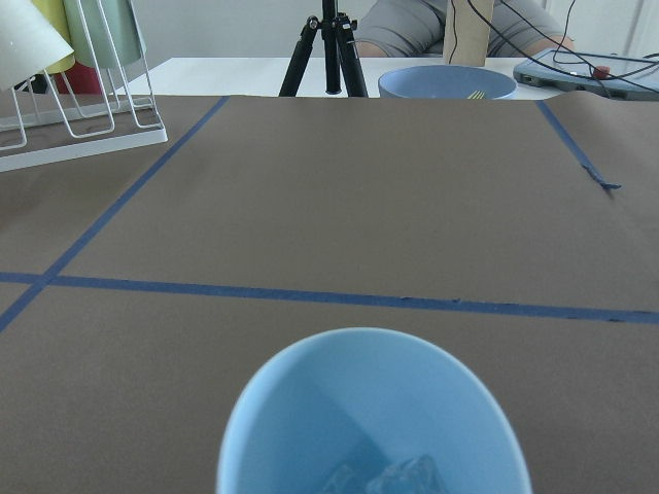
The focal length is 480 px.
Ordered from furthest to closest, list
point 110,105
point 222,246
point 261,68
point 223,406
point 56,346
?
point 261,68 → point 110,105 → point 222,246 → point 56,346 → point 223,406

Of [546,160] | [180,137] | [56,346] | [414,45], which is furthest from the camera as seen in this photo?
[414,45]

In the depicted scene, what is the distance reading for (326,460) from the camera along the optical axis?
7.33 inches

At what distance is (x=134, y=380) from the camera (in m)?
0.24

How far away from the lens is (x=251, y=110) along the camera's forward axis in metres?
0.59

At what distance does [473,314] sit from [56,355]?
0.769ft

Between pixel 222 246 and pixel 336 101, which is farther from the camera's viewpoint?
pixel 336 101

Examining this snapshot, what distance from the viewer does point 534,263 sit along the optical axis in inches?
12.52

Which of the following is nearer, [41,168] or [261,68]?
[41,168]

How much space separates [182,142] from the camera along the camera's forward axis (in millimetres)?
508

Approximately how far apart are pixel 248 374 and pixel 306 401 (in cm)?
7.8

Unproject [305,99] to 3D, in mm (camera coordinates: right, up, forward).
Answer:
(-32, 194, 618)

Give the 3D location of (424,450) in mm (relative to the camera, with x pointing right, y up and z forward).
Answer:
(35, -74, 177)

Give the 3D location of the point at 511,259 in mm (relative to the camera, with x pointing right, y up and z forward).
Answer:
(122, -7, 322)

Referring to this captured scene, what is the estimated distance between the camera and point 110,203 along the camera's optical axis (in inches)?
15.82

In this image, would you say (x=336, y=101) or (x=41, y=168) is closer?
(x=41, y=168)

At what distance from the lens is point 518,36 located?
1256 mm

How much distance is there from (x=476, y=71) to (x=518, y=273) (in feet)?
1.76

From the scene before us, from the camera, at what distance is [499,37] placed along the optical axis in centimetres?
128.7

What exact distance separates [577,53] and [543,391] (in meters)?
1.08

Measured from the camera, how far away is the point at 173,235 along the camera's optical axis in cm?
35.8

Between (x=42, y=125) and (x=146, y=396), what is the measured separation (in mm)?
461

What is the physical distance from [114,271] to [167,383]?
0.11 meters
